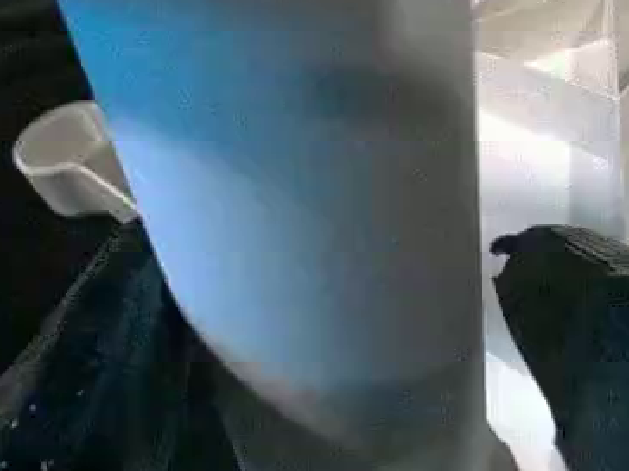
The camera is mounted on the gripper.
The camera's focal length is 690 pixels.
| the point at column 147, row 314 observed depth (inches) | 2.9 |
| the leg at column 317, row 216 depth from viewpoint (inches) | 2.5 |
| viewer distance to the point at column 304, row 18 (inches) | 2.1 |
